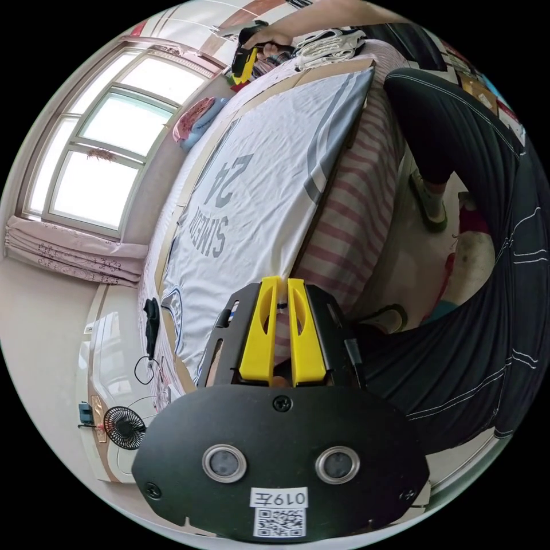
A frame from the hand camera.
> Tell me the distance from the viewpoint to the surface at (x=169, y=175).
186.7 cm
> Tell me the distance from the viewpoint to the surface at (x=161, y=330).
81.9 cm
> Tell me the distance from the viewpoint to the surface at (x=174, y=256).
72.8 cm
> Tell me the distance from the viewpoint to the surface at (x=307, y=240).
26.8 cm
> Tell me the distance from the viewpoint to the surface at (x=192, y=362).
39.3 cm
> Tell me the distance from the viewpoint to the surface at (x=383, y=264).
83.8 cm
